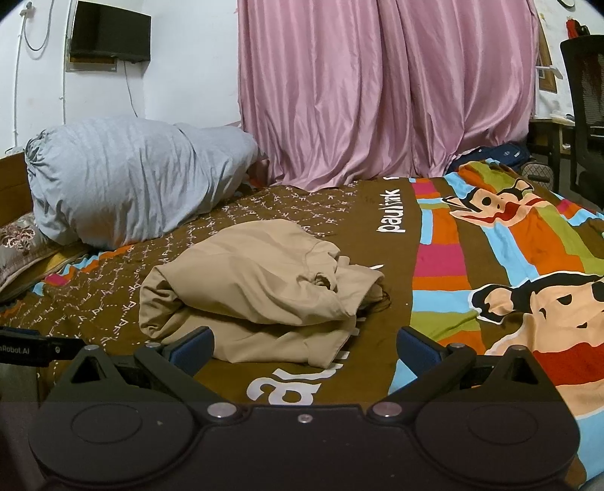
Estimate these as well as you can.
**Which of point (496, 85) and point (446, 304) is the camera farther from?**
point (496, 85)

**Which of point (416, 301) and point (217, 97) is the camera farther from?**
point (217, 97)

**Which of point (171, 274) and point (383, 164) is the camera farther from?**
point (383, 164)

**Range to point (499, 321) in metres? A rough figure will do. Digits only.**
0.26

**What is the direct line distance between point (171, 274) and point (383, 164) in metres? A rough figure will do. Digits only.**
1.20

